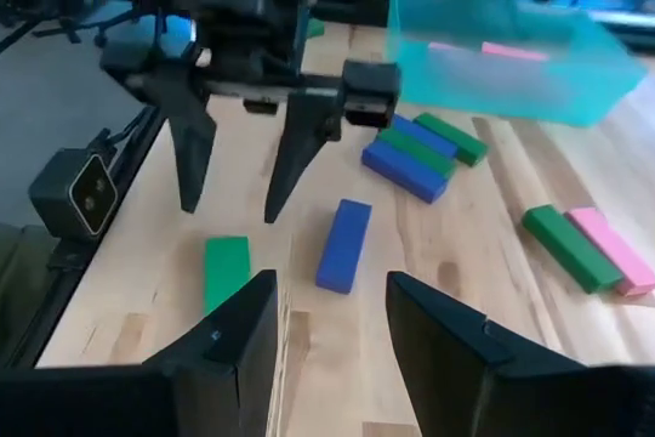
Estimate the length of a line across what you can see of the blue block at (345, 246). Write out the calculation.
Physical span ≈ 2.4 cm
Endpoints: (326, 241), (360, 250)
Span in the image = √((360 - 326)² + (250 - 241)²) = 35 px
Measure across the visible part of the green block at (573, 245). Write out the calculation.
Physical span ≈ 2.7 cm
Endpoints: (558, 261), (583, 236)
Span in the image = √((583 - 558)² + (261 - 236)²) = 35 px
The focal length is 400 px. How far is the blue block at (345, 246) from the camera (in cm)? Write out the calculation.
Depth = focal length × physical span / span in the image = 400 × 2.4 / 35 = 27.4 cm
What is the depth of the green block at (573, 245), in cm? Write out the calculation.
Depth = focal length × physical span / span in the image = 400 × 2.7 / 35 = 30.9 cm
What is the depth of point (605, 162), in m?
0.396
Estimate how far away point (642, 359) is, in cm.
25.0
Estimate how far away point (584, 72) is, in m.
0.389
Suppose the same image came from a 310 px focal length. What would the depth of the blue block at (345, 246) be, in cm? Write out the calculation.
Depth = focal length × physical span / span in the image = 310 × 2.4 / 35 = 21.3 cm
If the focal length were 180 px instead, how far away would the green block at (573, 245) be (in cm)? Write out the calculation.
Depth = focal length × physical span / span in the image = 180 × 2.7 / 35 = 13.9 cm
